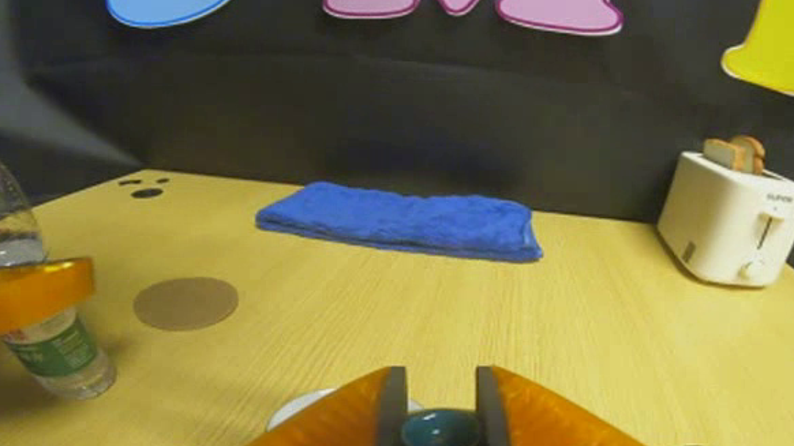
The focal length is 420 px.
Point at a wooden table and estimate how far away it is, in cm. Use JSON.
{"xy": [654, 353], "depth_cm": 29.7}
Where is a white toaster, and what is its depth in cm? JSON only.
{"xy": [733, 217], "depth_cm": 36.0}
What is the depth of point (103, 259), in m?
0.35
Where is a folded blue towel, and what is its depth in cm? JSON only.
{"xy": [401, 221], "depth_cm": 49.7}
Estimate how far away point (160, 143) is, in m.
0.62
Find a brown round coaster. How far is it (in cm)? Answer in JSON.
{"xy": [186, 303], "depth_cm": 31.1}
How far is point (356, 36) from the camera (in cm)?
46.7
